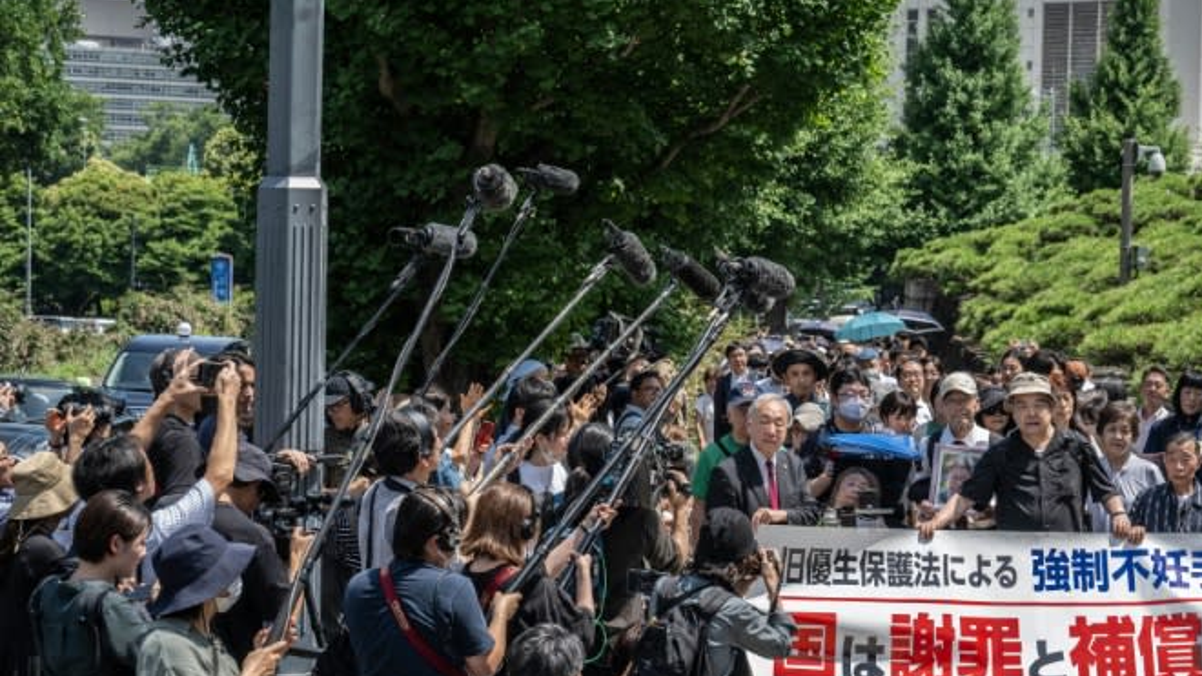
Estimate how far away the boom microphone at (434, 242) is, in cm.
825.0
